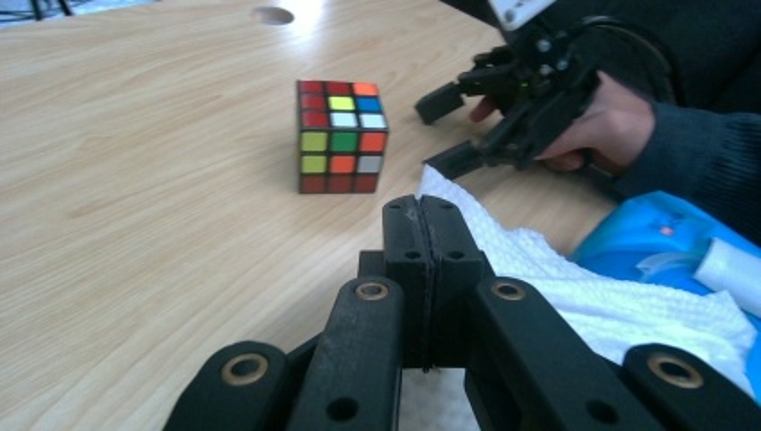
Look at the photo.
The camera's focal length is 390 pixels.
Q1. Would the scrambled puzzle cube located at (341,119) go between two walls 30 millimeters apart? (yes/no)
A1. No.

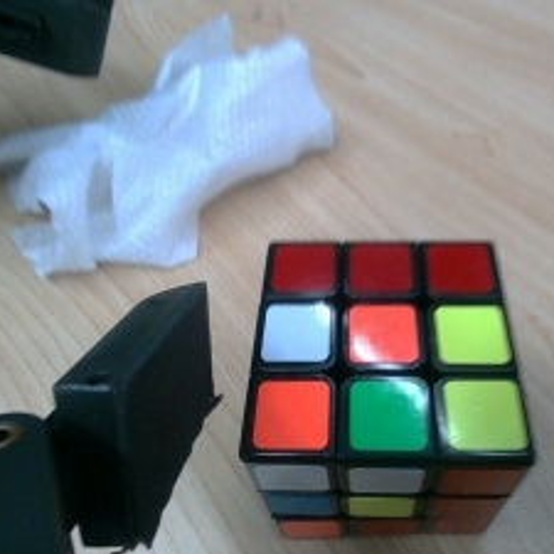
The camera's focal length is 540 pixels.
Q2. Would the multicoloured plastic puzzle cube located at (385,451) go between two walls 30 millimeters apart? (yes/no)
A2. No.

